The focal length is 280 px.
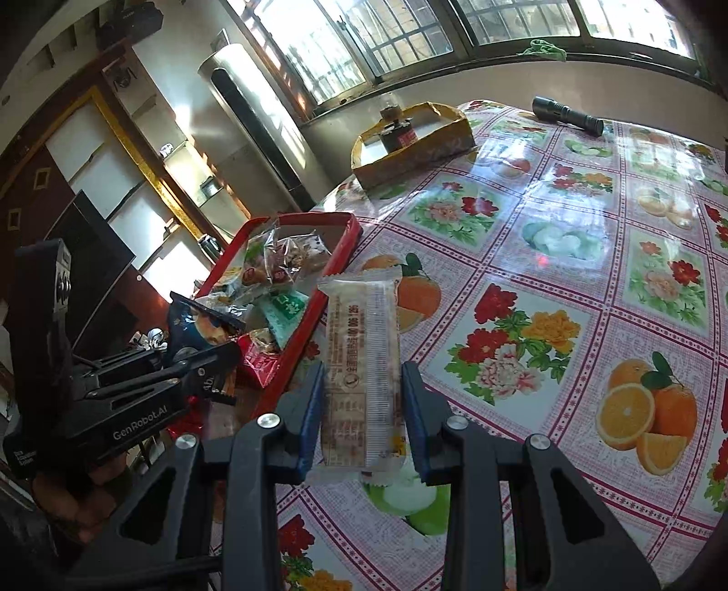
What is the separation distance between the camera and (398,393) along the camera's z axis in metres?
0.108

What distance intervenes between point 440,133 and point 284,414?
36.3 centimetres

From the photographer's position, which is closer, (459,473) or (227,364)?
(459,473)

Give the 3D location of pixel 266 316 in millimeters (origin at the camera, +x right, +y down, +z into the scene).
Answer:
(-84, 15, 237)

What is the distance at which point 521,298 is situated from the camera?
0.197 meters

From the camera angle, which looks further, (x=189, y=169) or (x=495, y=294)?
(x=189, y=169)

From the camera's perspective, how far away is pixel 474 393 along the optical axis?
170mm

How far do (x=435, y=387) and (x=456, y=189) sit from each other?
226 mm

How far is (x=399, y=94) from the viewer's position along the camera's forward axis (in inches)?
43.88

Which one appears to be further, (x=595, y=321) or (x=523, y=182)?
(x=523, y=182)

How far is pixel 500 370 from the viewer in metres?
0.171

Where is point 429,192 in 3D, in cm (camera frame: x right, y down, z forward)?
(7.9, -12.6, 30.5)

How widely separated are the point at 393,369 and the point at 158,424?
5.27 inches

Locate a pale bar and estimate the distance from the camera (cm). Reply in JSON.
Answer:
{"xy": [364, 346], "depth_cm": 11.7}

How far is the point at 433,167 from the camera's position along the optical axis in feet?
1.096

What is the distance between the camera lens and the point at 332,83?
1.507 m

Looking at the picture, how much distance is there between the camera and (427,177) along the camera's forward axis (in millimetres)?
325

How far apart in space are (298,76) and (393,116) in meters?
1.878
